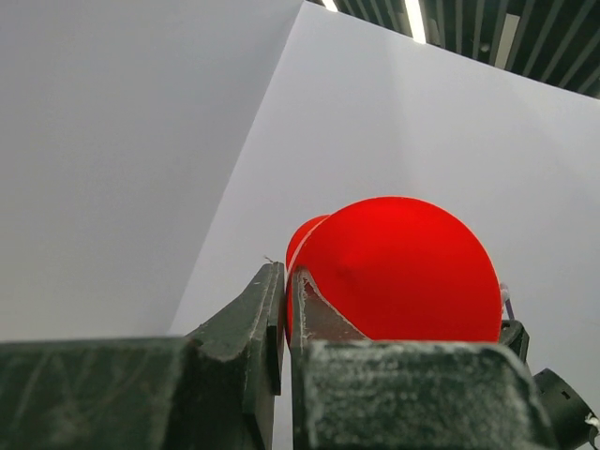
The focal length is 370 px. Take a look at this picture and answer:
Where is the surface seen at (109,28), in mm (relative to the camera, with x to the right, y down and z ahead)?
(-270, -277, 502)

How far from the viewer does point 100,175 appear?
23.66 inches

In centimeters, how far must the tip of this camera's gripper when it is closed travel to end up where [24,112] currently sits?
50.6

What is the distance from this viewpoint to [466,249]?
14.0 centimetres

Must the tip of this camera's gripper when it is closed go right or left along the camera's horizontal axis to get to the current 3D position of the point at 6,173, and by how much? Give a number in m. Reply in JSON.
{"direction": "left", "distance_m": 0.393}

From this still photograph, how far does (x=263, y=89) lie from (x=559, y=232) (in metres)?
0.684

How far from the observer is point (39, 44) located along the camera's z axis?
0.447m

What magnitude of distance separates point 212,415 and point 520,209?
792mm

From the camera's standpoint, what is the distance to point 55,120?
504mm

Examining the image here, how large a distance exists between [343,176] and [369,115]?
14.3cm

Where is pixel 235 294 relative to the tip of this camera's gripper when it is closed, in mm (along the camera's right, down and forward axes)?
(-164, 147, 758)

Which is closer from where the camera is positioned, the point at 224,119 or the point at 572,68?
the point at 224,119

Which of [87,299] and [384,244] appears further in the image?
[87,299]

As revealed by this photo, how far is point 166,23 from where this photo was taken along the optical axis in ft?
1.867

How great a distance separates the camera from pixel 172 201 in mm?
766

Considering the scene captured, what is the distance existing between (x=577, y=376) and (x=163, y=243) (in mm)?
865

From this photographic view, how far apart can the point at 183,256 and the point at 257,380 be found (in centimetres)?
87.1

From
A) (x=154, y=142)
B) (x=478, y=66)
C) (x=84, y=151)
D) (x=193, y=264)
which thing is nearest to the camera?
(x=84, y=151)

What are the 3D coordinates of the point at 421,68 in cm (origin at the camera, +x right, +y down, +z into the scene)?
(24.5, -33.4, 76.2)

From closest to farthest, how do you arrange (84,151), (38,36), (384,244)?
1. (384,244)
2. (38,36)
3. (84,151)

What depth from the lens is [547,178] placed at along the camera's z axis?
2.270ft

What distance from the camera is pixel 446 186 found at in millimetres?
749

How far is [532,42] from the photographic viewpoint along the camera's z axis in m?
2.804

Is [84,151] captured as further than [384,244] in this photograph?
Yes

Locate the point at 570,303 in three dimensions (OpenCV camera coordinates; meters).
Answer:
(0.500, 0.140, 0.680)

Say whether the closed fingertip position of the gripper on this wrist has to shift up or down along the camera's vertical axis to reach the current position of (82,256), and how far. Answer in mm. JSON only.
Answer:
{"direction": "down", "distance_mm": 33}
